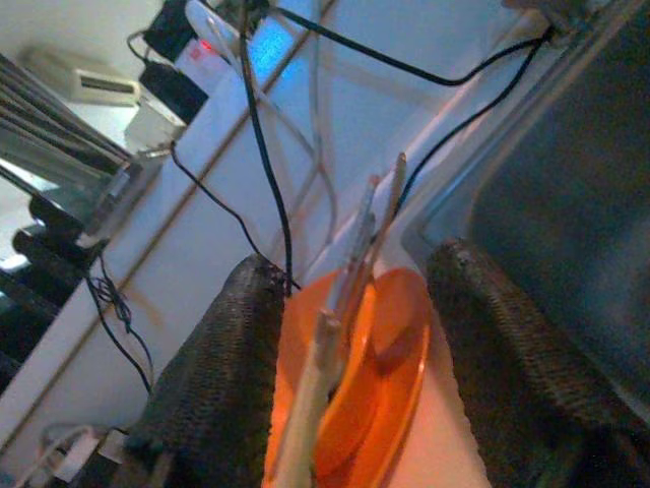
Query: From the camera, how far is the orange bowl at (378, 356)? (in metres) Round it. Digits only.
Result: 0.28
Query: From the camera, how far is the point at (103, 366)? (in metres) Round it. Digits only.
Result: 0.52
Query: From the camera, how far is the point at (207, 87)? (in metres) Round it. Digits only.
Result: 0.46
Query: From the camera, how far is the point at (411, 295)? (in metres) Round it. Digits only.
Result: 0.30
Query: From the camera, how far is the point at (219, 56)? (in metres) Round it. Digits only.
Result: 0.44
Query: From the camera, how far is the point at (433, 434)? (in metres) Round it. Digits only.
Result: 0.21
